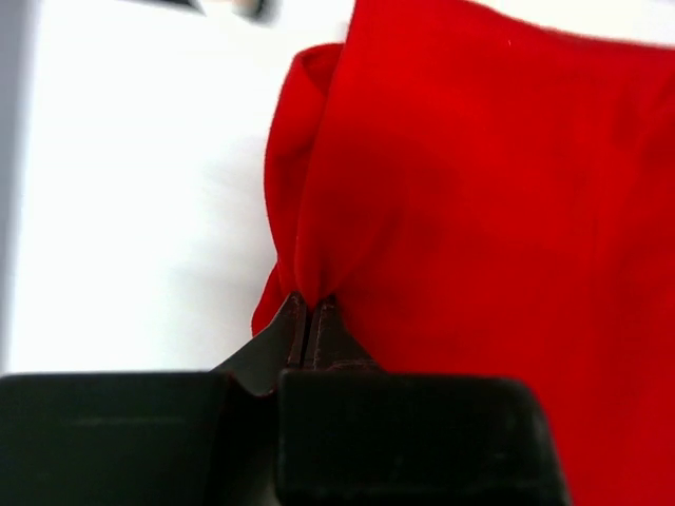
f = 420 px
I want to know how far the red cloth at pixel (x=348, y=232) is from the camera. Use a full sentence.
Judging by eye, the red cloth at pixel (x=348, y=232) is 168 mm from the camera.
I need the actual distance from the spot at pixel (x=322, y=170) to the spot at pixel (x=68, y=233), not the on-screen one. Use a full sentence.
The distance from the spot at pixel (x=322, y=170) to the spot at pixel (x=68, y=233) is 138 mm.
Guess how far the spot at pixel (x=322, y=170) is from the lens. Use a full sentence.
Judging by eye, the spot at pixel (x=322, y=170) is 168 mm from the camera.
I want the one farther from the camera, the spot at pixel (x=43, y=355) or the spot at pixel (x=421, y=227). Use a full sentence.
For the spot at pixel (x=43, y=355) versus the spot at pixel (x=421, y=227), the deeper object is the spot at pixel (x=43, y=355).
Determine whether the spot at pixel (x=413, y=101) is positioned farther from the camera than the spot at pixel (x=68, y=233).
no
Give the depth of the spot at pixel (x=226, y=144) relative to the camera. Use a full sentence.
From the lens, the spot at pixel (x=226, y=144) is about 190 mm away.
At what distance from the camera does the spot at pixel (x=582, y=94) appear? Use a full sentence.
The range from the camera to the spot at pixel (x=582, y=94) is 163 mm.
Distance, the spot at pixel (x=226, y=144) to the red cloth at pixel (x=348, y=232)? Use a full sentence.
Measured point to point, the spot at pixel (x=226, y=144) and the red cloth at pixel (x=348, y=232) are 72 mm apart.
